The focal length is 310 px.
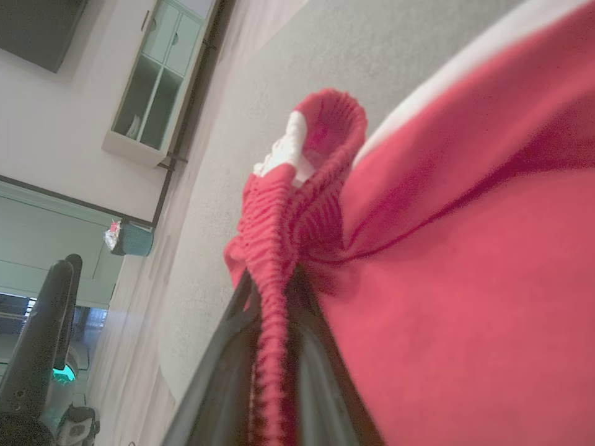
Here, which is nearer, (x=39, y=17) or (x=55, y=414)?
(x=55, y=414)

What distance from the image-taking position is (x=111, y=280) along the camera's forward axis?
7.936 ft

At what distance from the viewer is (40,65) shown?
1.787 metres

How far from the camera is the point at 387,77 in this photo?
0.556ft

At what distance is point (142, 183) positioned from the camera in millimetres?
2196

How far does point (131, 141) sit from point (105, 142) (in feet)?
0.684

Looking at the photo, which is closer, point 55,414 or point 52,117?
point 55,414

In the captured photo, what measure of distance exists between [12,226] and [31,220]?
0.133 meters

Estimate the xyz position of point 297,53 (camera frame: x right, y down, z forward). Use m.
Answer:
(-0.001, -0.151, 0.284)

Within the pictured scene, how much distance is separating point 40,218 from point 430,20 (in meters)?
2.837

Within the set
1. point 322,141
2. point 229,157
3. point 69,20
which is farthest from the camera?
point 69,20

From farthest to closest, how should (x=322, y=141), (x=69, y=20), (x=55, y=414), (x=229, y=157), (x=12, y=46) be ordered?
(x=69, y=20), (x=12, y=46), (x=229, y=157), (x=55, y=414), (x=322, y=141)

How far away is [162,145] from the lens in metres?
1.993

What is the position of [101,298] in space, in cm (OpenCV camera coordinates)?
(-165.3, 63.1, 238.6)

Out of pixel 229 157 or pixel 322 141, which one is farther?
pixel 229 157

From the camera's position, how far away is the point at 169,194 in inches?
85.67

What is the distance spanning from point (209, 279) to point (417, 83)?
236 millimetres

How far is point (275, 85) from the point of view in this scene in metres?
0.299

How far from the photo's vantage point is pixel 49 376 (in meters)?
0.142

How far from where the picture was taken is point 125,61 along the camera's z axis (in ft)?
7.006

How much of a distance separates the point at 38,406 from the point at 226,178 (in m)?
0.249

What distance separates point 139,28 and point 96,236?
1.602m

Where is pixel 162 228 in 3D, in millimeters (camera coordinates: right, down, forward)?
(-915, 38, 2005)
